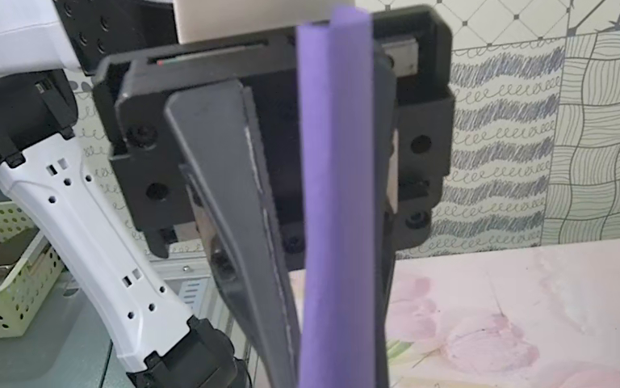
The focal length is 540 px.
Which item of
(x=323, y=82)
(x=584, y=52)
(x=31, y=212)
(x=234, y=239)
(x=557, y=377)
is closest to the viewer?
(x=323, y=82)

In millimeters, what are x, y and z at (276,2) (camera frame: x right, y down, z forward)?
(-9, -48, 149)

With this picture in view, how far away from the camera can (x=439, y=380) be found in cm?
59.1

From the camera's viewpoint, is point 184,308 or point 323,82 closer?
point 323,82

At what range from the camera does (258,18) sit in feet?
0.497

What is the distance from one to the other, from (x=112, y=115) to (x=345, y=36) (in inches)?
3.83

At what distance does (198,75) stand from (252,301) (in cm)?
6.0

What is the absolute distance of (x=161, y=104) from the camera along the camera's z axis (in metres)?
0.139

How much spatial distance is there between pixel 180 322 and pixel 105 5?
1.028ft

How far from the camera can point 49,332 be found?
73.9 centimetres

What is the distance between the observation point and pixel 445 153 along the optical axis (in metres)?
0.168

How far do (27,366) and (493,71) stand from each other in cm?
68.3

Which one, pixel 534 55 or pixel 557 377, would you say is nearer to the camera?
pixel 557 377

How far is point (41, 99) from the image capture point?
0.442 meters

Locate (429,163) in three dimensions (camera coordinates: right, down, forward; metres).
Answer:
(0.037, -0.009, 0.169)

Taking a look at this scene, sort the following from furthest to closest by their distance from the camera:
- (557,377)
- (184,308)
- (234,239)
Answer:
1. (557,377)
2. (184,308)
3. (234,239)

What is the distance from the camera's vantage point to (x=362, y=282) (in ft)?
0.246

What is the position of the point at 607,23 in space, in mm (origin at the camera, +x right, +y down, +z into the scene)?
(349, -186, 637)

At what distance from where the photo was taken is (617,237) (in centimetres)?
79.3

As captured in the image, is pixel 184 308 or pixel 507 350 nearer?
pixel 184 308

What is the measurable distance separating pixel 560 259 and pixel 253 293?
27.60 inches

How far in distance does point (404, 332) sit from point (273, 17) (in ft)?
1.826

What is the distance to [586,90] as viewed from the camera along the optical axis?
679 mm
